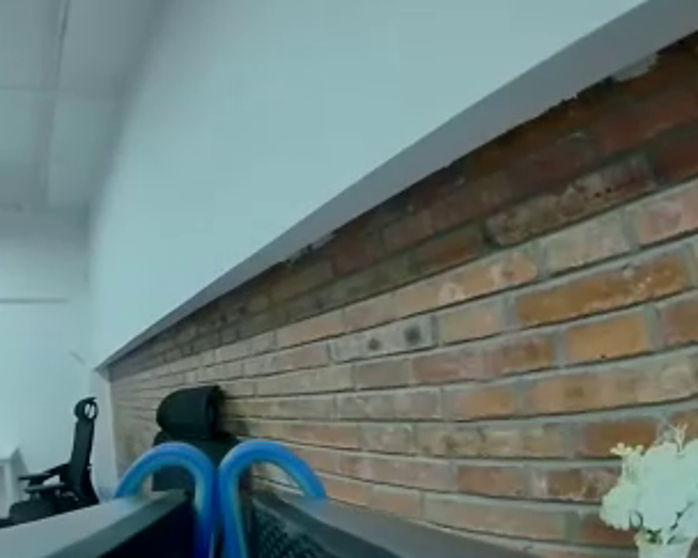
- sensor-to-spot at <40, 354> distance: 217.7 cm
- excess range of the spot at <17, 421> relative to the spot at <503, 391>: 134.0 cm
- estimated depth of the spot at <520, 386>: 48.6 cm
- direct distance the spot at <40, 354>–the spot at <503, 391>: 337.7 cm
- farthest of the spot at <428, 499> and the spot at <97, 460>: the spot at <97, 460>
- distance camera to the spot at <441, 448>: 54.6 cm
